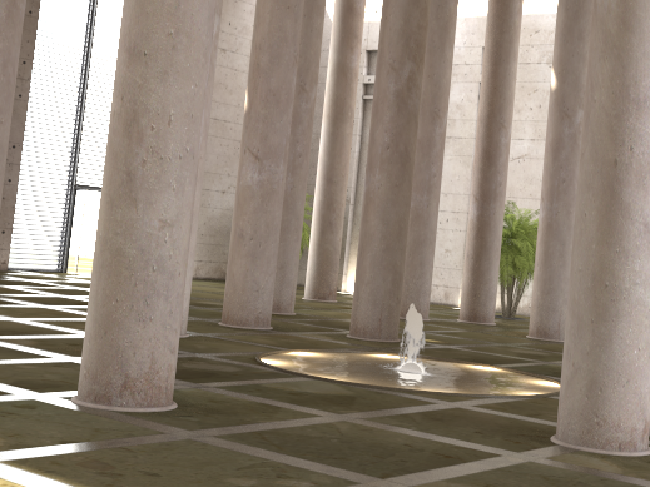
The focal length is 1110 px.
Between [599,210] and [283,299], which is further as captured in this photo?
[283,299]

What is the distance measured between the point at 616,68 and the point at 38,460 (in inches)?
221

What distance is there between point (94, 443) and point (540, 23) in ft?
79.3

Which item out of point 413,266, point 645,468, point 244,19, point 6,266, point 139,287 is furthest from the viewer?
point 244,19

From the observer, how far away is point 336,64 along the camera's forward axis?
2768 cm

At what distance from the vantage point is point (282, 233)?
21.9 meters

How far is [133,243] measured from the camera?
30.9 ft

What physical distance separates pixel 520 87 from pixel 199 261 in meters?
10.7

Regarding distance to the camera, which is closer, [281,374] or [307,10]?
[281,374]

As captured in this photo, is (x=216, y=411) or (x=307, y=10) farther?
(x=307, y=10)

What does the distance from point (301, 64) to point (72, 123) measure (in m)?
9.74

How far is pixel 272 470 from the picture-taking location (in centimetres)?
761

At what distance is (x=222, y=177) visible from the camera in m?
33.6

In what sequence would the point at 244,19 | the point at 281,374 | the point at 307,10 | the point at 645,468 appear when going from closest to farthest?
the point at 645,468 < the point at 281,374 < the point at 307,10 < the point at 244,19

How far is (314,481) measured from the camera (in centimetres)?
737

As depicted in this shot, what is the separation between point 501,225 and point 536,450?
52.1 feet

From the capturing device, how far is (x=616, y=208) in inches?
369

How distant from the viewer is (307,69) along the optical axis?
2195 cm

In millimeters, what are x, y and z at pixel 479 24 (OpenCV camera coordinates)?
(4367, -6218, 30988)

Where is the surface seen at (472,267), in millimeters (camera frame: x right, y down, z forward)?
(3301, 530, 24713)

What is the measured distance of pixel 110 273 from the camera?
947cm

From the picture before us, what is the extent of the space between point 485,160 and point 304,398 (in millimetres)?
14561

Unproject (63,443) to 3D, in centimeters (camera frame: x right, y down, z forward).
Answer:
(-178, 136, 790)
